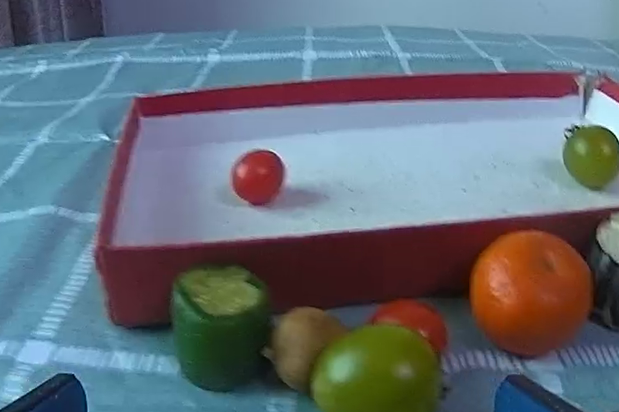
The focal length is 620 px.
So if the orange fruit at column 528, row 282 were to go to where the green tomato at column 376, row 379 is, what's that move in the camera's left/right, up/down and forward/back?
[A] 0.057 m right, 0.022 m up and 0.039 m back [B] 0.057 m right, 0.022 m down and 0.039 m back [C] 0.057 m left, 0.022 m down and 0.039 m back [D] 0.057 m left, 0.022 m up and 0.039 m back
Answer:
[C]
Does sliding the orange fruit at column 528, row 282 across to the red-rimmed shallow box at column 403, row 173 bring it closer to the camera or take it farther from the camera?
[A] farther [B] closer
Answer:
[A]
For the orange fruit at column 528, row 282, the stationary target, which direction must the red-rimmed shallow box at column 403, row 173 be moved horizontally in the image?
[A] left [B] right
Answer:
[B]
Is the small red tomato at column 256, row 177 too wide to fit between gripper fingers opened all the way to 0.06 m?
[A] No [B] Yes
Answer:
[A]
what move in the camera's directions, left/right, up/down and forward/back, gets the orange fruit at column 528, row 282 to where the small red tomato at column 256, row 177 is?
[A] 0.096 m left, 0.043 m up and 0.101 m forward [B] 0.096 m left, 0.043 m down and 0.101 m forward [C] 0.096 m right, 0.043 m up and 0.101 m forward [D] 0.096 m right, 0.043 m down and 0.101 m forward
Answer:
[A]
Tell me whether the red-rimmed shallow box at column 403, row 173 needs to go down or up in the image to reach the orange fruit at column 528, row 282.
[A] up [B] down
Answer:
[B]
